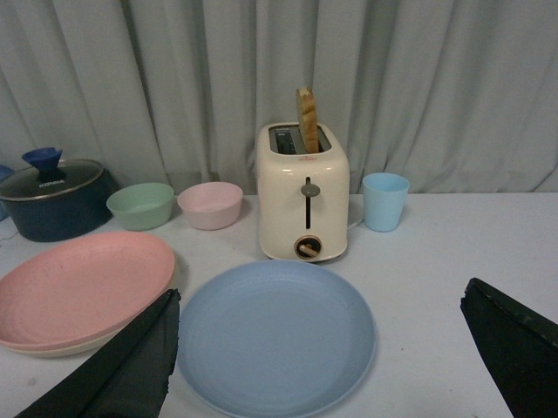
sensor-to-pixel (263, 294) distance:
464 millimeters
pixel (347, 347) z-depth:
387 millimeters
pixel (270, 280) observed depth:
483 millimeters
pixel (496, 353) distance to camera:
84 millimeters
depth reading for pixel (320, 299):
454 millimeters
pixel (196, 111) depth from viewpoint:
610 millimeters
viewer distance to pixel (407, 118):
623 millimeters
est. distance pixel (407, 118) to pixel (270, 280):
385 millimeters
